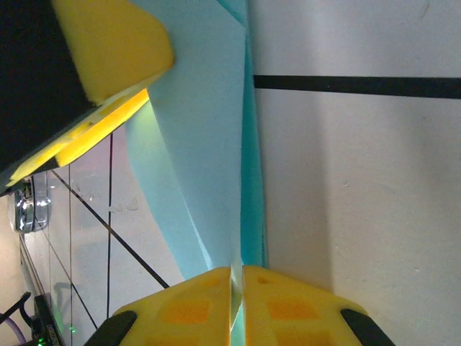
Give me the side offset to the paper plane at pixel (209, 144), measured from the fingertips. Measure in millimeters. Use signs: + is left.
+9
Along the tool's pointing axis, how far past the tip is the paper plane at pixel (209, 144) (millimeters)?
28
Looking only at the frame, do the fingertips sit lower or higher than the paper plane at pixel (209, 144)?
lower
